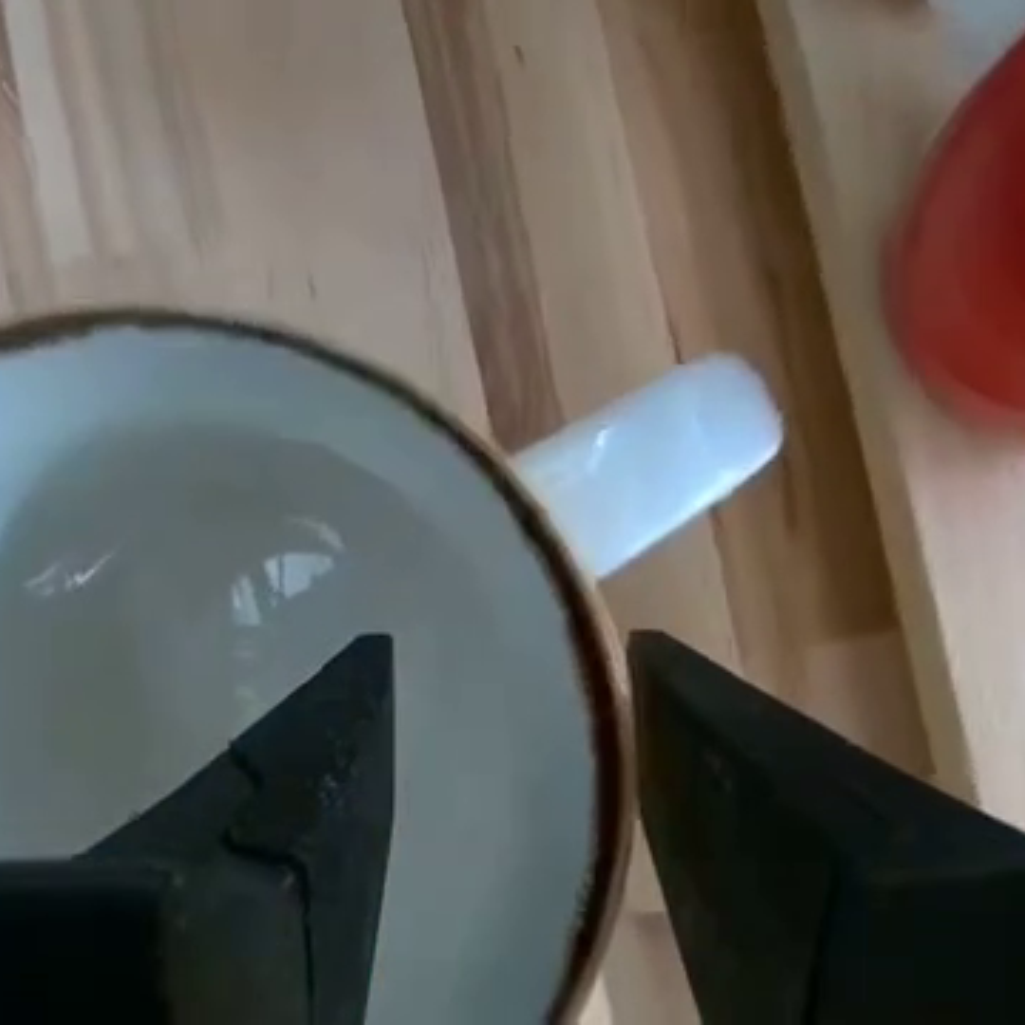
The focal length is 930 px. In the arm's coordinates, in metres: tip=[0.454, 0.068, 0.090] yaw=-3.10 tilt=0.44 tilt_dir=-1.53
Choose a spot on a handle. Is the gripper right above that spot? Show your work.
Handle: at (656, 456)
Spot straight below the gripper: (519, 672)
Offset right in the image ≈ 0.015 m
Offset up in the image ≈ 0.023 m
Image right, in the arm's axes = (cos(yaw), sin(yaw)) = (cos(-3.10), sin(-3.10)) = (-0.999, -0.042)
Image up, in the arm's axes = (-sin(yaw), cos(yaw)) = (0.042, -0.999)
Move = offset right × image right + offset up × image up = 0.015 × (-0.999, -0.042) + 0.023 × (0.042, -0.999) = (-0.014, -0.024) m
New position = tip + move = (0.454, 0.068) + (-0.014, -0.024) = (0.440, 0.044) m
Length of the move = √((-0.014)² + (-0.024)²) = 0.028 m
Lined up (within 0.02 m)? 0.028 ≥ 0.02, so no
